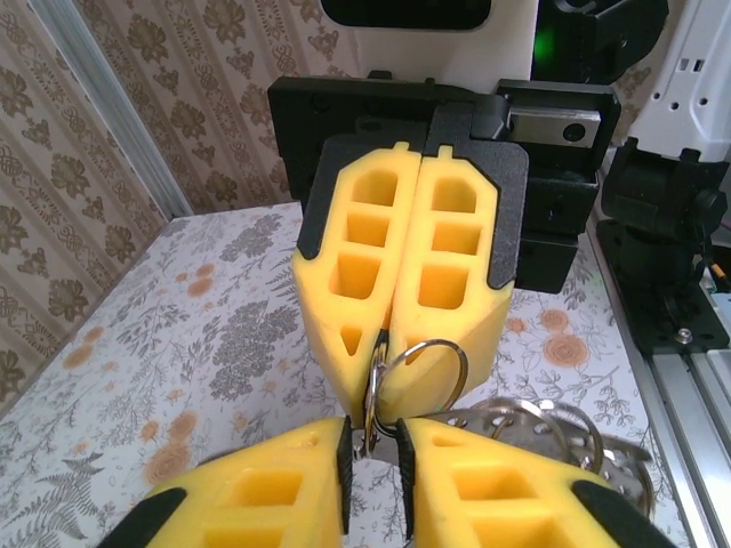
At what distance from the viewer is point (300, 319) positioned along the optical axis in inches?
21.56

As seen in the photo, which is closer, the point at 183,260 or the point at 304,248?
the point at 304,248

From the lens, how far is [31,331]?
62.2 centimetres

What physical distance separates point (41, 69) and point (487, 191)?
0.822 m

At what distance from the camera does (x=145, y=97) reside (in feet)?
2.511

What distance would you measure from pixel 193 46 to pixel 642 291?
0.711 m

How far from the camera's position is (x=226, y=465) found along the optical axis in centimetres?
7.1

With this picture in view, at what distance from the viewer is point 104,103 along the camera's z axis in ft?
2.479

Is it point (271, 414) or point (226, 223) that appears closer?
point (271, 414)

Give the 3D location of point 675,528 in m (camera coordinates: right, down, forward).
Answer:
(0.206, 0.170, 0.296)

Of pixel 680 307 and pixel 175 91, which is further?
pixel 175 91

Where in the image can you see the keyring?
(463,365)

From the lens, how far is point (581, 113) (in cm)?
12.5

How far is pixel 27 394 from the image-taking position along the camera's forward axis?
1.852 ft

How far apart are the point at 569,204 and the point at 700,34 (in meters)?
0.299

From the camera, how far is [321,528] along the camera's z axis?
0.184 ft

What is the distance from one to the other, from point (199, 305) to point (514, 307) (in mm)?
418

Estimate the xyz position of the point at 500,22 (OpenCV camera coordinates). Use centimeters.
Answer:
(3.4, -6.5, 11.3)
